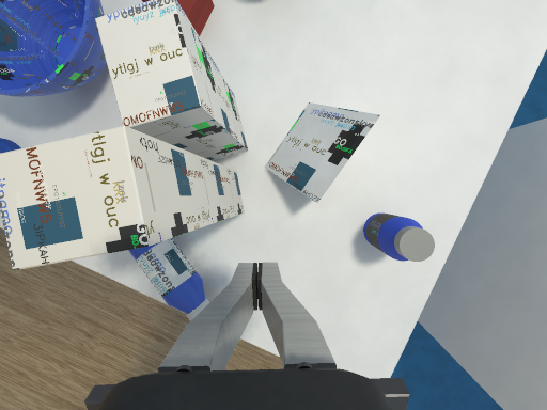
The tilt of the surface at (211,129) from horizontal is 90°.
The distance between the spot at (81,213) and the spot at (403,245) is 236 mm.
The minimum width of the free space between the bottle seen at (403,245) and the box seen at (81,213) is 152 mm.
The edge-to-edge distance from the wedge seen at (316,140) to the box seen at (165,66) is 28 mm.
